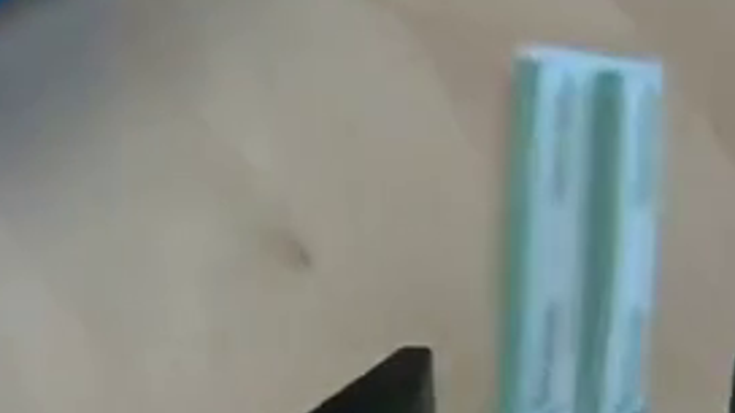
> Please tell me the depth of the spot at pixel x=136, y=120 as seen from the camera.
8.1 inches.
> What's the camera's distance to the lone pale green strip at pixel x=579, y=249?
8.4 inches.
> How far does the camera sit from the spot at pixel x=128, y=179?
8.0 inches.
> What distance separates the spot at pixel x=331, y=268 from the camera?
7.8 inches.
